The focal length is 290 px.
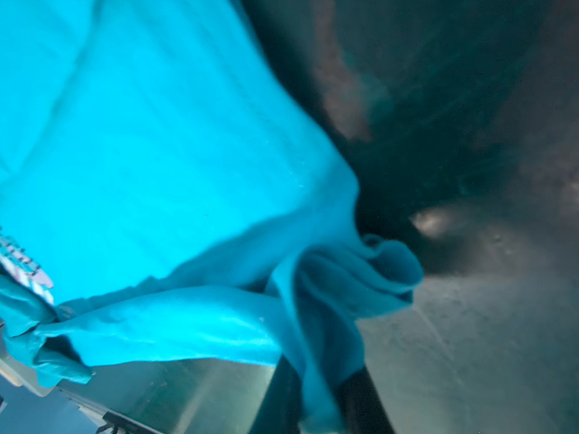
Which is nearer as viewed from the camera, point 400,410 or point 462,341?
point 462,341

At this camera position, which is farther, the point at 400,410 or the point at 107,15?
the point at 400,410

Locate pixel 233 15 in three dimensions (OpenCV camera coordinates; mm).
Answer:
(-13, -43, 63)

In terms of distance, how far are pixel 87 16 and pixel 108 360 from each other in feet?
0.879

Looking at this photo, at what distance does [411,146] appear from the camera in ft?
0.223

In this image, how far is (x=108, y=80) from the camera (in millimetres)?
86

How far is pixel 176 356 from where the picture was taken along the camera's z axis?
169mm

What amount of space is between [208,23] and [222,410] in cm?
26.6

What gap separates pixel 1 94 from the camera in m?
0.113

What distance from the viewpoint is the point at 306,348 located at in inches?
3.05

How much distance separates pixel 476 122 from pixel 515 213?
24 millimetres

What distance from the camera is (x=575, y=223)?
0.200 ft

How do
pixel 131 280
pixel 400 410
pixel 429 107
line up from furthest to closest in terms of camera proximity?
pixel 131 280 > pixel 400 410 > pixel 429 107

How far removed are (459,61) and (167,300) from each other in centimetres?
13.1

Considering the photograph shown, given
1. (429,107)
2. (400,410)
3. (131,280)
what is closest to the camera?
(429,107)

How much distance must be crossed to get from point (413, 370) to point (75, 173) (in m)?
0.158

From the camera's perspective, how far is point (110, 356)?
0.833 ft

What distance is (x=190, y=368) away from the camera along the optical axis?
226 mm

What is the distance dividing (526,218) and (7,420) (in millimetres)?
894

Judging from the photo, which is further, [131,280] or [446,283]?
[131,280]

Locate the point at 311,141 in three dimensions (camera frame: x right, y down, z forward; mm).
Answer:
(6, -19, 74)

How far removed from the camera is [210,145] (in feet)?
0.276

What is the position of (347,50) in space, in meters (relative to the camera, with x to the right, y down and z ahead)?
(0.013, -0.036, 0.062)
